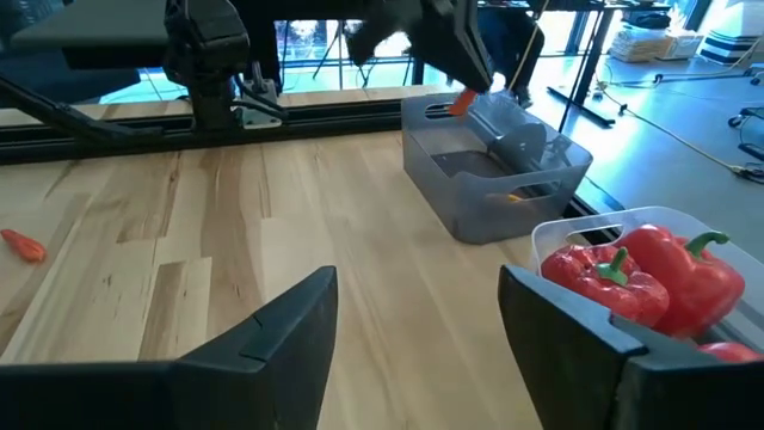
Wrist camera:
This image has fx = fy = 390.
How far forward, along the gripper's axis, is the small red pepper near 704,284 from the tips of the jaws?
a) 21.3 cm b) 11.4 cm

b

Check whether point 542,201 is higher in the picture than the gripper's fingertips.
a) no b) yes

b

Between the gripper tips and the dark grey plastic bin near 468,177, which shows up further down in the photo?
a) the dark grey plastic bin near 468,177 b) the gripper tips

b

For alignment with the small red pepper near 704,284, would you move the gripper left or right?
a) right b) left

a

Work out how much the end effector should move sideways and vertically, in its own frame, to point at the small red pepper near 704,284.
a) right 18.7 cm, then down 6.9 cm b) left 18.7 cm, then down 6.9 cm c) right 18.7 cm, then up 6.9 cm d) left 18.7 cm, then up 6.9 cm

a

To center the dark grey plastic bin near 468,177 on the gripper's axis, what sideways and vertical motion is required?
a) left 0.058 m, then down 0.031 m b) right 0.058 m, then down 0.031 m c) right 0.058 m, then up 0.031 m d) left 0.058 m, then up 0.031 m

b

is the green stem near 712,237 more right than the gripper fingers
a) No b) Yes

b

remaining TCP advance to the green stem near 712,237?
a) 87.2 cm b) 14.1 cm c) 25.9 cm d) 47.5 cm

b

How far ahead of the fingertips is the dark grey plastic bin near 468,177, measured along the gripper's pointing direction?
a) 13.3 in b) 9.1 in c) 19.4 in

b

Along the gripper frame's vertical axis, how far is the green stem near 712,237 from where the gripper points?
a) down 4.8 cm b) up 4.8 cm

a

